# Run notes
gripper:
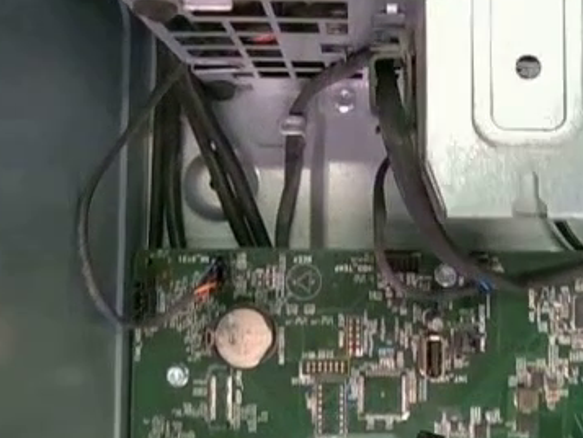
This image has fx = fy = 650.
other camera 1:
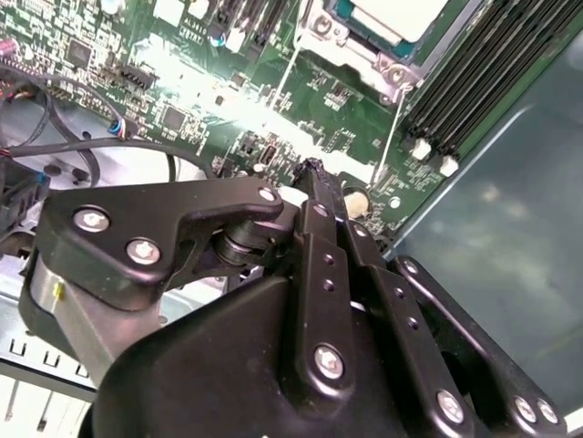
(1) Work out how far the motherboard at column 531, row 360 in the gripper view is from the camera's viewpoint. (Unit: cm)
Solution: About 22.5 cm.
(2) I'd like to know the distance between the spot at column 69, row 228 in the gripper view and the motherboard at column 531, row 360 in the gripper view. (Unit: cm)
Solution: About 16.0 cm.
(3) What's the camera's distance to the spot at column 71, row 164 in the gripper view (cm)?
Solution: About 19.5 cm.
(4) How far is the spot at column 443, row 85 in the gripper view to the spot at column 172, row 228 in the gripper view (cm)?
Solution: About 13.4 cm.
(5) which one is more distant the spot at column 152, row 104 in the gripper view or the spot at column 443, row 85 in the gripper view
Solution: The spot at column 152, row 104 in the gripper view.
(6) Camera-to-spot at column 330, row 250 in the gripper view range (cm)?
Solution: About 23.4 cm.
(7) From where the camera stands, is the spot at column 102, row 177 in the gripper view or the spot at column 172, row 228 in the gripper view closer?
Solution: The spot at column 102, row 177 in the gripper view.
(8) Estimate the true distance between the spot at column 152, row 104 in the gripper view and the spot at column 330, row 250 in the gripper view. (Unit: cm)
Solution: About 7.9 cm.
